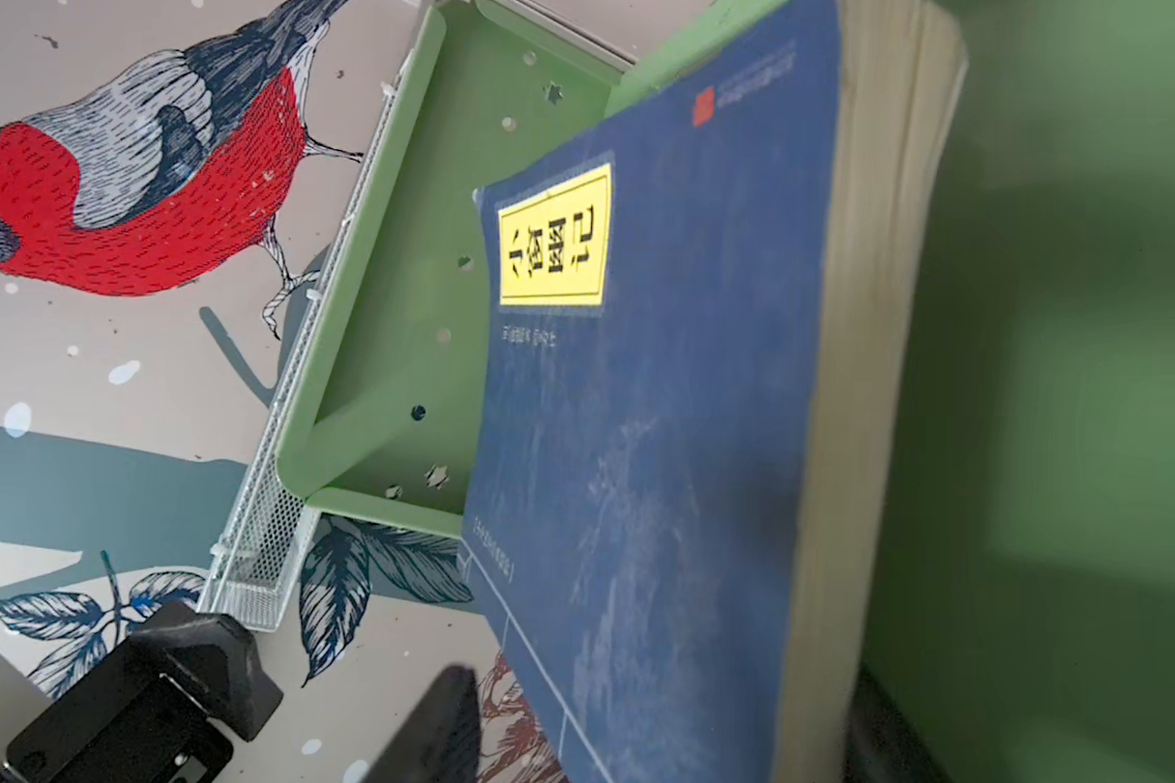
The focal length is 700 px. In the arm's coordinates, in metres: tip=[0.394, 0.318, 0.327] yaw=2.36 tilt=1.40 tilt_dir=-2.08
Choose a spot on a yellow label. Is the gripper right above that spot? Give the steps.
Yellow label: at (557, 239)
Going straight down, the gripper lands at: (689, 705)
Error right in the image ≈ -0.026 m
Error up in the image ≈ 0.107 m
Image right, in the arm's axes = (cos(yaw), sin(yaw)) = (cos(2.36), sin(2.36)) = (-0.710, 0.704)
Image up, in the arm's axes = (-sin(yaw), cos(yaw)) = (-0.704, -0.710)
Move = error right × image right + error up × image up = -0.026 × (-0.710, 0.704) + 0.107 × (-0.704, -0.710) = (-0.057, -0.094) m
New position = tip + move = (0.394, 0.318) + (-0.057, -0.094) = (0.337, 0.224) m
Length of the move = √((-0.057)² + (-0.094)²) = 0.110 m
Lined up (within 0.02 m)? 0.110 ≥ 0.02, so no
